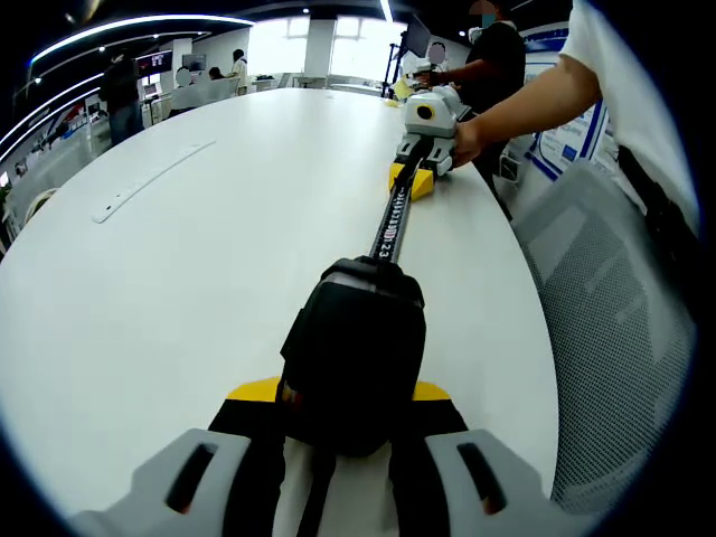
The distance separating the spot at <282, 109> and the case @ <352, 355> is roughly 86.9 cm.
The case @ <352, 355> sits 6.5 cm from the camera.
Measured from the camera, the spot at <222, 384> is 11.6 cm away.
